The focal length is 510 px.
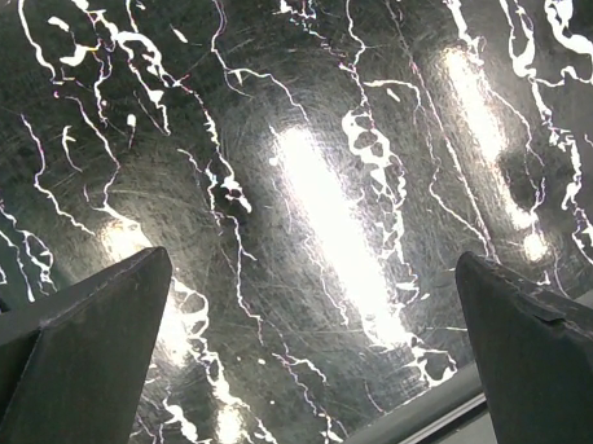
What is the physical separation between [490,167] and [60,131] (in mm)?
281

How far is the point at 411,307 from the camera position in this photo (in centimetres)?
35.4

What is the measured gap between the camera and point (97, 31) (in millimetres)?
299

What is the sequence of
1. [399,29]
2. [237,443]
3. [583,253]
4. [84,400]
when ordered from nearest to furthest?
[84,400] < [399,29] < [237,443] < [583,253]

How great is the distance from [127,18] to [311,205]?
160 mm

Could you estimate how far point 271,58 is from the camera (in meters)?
0.32

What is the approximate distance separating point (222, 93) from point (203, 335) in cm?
15.6

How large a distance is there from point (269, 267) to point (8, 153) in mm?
171

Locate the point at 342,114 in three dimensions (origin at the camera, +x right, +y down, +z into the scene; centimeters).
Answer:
(3.0, -7.1, 32.8)

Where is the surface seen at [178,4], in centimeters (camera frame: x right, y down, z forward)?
(-7.2, -13.2, 30.3)

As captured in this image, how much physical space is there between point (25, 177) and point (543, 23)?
355mm

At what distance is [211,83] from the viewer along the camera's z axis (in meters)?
0.31

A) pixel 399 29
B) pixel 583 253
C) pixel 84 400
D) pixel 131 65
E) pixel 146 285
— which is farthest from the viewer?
pixel 583 253

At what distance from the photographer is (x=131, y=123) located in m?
0.31

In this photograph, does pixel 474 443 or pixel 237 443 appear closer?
pixel 237 443

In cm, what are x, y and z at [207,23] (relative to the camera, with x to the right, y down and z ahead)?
(-5.5, -12.2, 30.8)

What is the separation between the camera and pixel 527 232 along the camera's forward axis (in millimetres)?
360

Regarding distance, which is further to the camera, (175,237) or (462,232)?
(462,232)

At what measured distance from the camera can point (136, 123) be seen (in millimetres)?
309

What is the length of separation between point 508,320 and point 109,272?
9.2cm

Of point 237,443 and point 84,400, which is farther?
point 237,443

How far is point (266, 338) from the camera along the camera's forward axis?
0.34 metres

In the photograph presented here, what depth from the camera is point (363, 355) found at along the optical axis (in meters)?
0.35
